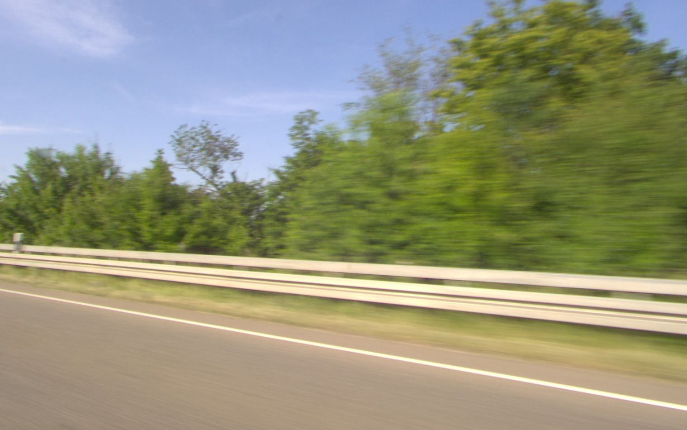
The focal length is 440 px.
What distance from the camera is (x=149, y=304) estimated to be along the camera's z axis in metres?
8.19

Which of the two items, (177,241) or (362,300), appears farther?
(177,241)

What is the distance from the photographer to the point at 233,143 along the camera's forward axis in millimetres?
33054

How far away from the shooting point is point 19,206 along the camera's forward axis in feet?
62.2

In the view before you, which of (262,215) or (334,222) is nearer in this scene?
(334,222)

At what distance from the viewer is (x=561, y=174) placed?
9.18 meters

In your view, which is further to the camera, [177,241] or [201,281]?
[177,241]

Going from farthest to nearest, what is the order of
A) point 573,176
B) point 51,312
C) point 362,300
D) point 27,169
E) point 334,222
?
1. point 27,169
2. point 334,222
3. point 573,176
4. point 51,312
5. point 362,300

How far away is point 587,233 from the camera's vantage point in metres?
7.83

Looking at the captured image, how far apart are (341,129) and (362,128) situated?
4.28 feet

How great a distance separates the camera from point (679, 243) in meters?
7.61

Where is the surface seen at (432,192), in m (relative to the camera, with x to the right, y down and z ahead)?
(1.84, -0.44, 9.37)

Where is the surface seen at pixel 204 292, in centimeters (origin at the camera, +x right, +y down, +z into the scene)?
(-265, 142, 830)

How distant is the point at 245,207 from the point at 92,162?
456 inches

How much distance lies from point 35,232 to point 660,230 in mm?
21901

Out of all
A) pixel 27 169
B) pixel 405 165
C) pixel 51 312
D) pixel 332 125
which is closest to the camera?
pixel 51 312

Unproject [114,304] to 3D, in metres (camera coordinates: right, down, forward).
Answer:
(-4.37, 1.64, 8.23)

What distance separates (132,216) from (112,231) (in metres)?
0.94

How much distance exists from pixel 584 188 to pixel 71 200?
1798cm

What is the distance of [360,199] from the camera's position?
36.8 ft

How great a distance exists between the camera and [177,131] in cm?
3156

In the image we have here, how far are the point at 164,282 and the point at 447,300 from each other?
5.86 meters

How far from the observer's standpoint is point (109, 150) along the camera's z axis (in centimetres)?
2098
